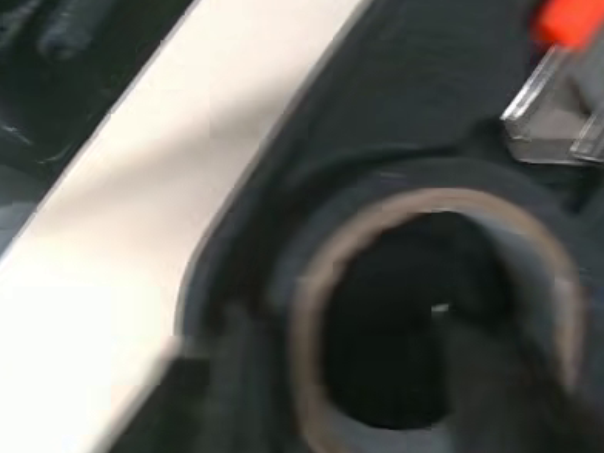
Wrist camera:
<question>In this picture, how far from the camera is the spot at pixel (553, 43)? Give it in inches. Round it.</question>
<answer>4</answer>
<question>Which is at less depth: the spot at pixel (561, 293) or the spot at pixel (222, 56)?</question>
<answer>spot at pixel (561, 293)</answer>
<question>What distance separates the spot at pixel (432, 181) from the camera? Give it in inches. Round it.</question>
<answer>4</answer>
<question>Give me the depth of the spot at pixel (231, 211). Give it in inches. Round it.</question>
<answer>4</answer>
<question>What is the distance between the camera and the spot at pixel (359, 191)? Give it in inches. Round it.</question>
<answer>4</answer>
